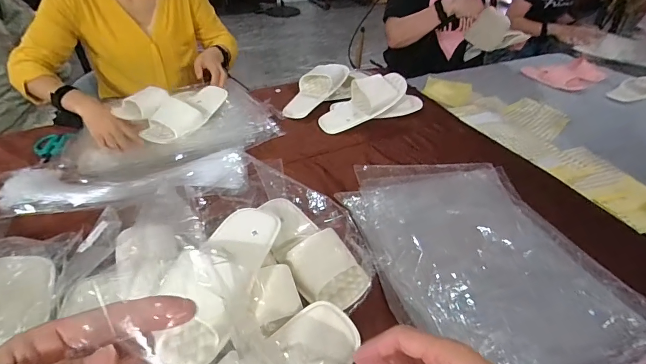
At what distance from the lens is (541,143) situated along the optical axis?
103.6 cm

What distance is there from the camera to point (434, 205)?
0.68 metres

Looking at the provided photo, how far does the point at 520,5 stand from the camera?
6.686 feet

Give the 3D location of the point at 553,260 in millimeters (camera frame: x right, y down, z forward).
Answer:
(358, 122, 584)

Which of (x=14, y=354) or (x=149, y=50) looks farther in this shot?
(x=149, y=50)

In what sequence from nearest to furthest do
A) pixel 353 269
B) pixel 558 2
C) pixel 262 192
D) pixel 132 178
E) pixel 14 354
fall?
1. pixel 14 354
2. pixel 353 269
3. pixel 262 192
4. pixel 132 178
5. pixel 558 2

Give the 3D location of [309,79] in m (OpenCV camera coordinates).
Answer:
(-0.036, -0.284, 1.041)

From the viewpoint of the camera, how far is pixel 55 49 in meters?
0.95

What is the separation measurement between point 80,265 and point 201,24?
0.88m

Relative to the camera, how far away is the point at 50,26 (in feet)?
3.06

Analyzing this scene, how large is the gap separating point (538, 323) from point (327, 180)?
1.414 feet

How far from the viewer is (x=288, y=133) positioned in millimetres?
901

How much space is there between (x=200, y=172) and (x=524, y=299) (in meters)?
0.60

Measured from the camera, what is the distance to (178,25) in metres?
1.12

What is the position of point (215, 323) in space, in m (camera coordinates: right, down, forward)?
(-0.126, 0.165, 0.441)

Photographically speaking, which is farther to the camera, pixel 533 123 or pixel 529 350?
pixel 533 123

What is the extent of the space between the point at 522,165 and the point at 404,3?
1123 millimetres

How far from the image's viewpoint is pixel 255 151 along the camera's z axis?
2.799 feet

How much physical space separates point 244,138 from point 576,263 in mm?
666

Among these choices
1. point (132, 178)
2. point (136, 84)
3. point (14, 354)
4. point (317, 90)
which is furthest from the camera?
point (136, 84)

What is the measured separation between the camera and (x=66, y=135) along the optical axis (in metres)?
0.86

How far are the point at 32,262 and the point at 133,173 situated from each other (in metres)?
0.27

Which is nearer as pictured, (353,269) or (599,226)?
(353,269)
